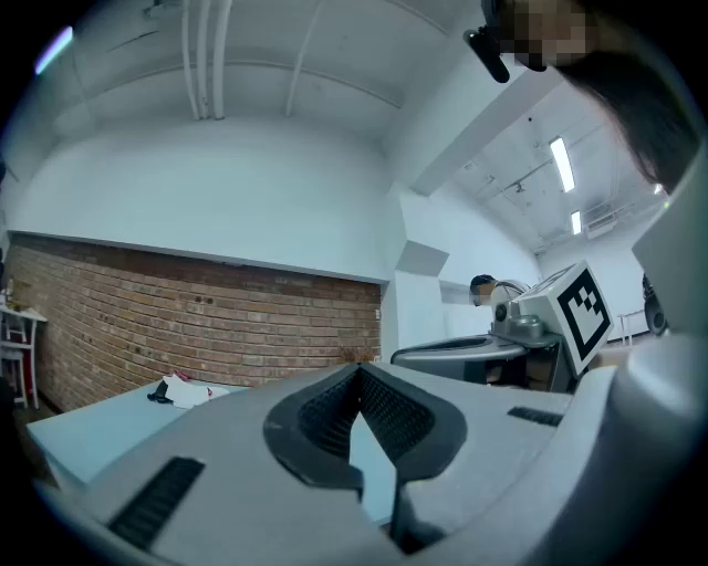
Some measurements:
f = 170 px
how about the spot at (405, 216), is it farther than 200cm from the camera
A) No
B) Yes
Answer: A
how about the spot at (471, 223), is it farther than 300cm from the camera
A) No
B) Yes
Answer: A
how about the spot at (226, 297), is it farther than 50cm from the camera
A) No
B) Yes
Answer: B
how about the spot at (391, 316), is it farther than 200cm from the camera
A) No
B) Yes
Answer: A
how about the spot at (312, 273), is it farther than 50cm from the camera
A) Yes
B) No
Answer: A
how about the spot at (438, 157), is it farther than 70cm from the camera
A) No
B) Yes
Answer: B
